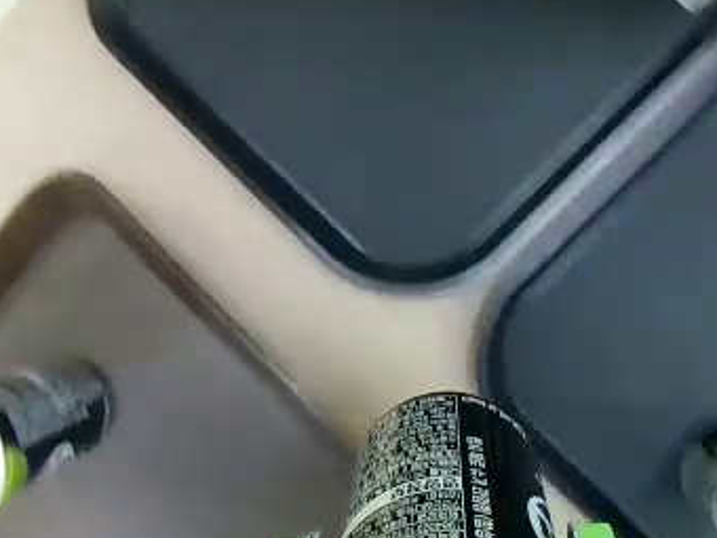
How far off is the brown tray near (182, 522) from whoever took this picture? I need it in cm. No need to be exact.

roughly 37 cm

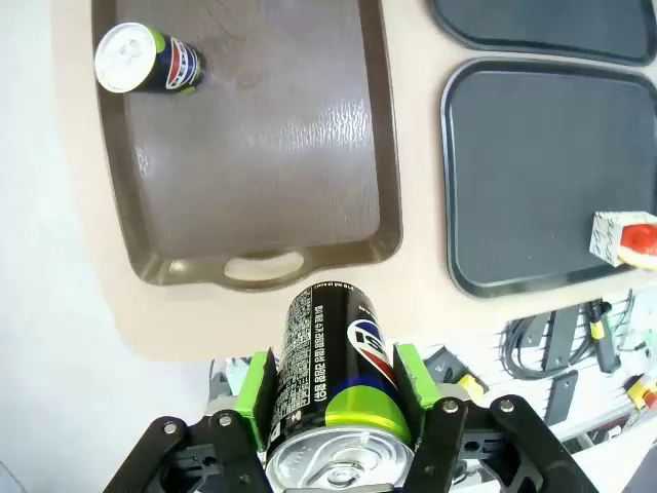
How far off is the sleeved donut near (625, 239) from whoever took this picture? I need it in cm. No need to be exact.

roughly 34 cm

